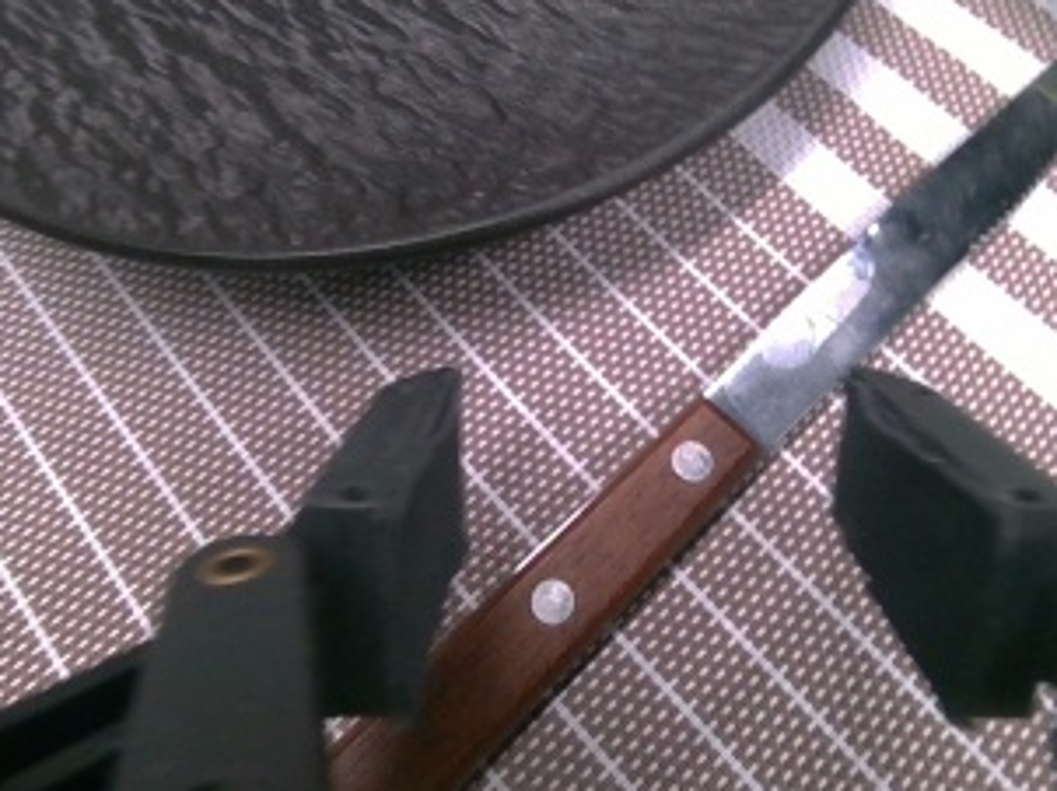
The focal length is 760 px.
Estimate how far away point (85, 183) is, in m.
0.12
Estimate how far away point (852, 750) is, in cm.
10.7
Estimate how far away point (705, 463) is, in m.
0.12
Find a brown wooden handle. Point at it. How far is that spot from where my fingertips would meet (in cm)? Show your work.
Where the fingertips would meet: at (636, 432), depth ≈ 11.4 cm
Brown wooden handle: at (505, 656), depth ≈ 10.0 cm
Ahead = object depth - fingertip depth = 10.0 - 11.4 = -1.4 cm
Right of the fingertips ≈ -1.8 cm
Down from the fingertips ≈ 2.9 cm
Distance = √(ahead² + right² + down²) = √((-1.4)² + (-1.8)² + 2.9²) = 3.7 cm
